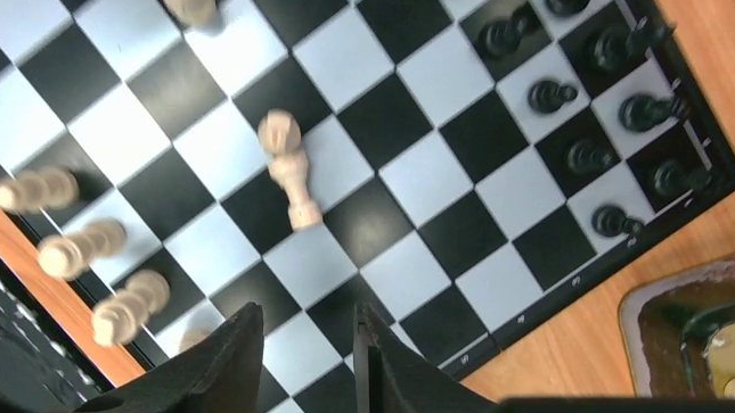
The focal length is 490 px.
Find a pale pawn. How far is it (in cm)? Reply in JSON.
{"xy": [121, 314], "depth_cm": 17.4}
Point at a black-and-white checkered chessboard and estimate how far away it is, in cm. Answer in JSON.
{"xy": [55, 75], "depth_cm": 20.2}
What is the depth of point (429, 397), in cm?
7.6
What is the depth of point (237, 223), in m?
0.219
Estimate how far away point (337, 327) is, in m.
0.231
